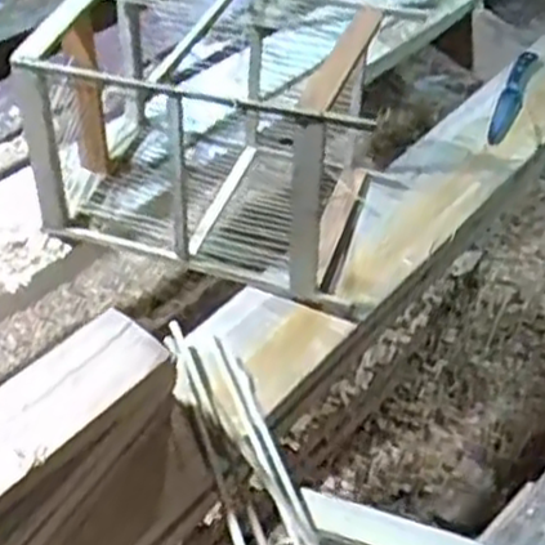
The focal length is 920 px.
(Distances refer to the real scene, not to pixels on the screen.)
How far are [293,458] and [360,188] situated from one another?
0.343 meters

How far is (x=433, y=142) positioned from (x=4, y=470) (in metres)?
0.715

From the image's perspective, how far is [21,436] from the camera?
0.666 meters

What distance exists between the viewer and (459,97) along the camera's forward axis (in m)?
2.095

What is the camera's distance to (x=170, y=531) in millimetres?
826

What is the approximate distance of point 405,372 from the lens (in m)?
1.401

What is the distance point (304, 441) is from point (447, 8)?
734mm

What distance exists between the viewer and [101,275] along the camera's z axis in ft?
5.213

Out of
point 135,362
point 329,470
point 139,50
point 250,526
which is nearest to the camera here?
point 135,362

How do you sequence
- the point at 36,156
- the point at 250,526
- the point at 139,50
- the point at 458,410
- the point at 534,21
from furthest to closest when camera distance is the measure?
the point at 534,21 > the point at 458,410 > the point at 139,50 > the point at 36,156 > the point at 250,526

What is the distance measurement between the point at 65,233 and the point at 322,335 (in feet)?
0.988

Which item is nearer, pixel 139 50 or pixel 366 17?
pixel 366 17

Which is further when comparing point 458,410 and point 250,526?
point 458,410

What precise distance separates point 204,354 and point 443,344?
67.0cm

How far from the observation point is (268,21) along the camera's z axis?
966mm

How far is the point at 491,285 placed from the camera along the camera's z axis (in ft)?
5.135

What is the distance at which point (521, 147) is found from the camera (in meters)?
1.171

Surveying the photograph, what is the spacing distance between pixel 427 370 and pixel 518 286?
30.5 cm

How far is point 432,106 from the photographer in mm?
1950

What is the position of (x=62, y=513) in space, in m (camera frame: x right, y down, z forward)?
(-0.166, 0.190, 0.723)

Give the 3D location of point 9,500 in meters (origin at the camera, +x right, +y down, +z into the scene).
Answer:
(-0.192, 0.166, 0.666)

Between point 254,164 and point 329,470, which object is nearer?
point 254,164

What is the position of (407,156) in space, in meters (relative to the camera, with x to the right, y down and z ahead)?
(0.163, -0.140, 1.123)
